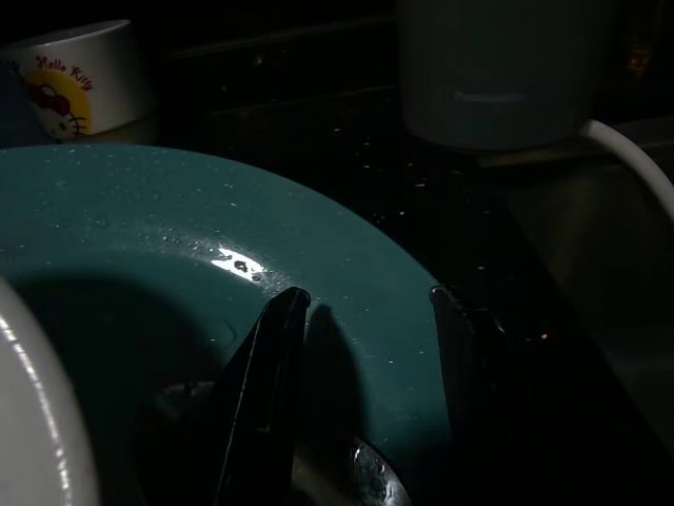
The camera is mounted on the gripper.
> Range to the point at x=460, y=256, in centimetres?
18.5 centimetres.
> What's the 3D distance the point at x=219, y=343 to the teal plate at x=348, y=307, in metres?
They're about 0.037 metres apart.
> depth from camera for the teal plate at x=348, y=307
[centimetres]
Approximately 11.9 centimetres.
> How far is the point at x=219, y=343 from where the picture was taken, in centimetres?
I'd say 11.9 centimetres.
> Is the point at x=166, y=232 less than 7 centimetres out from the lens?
no
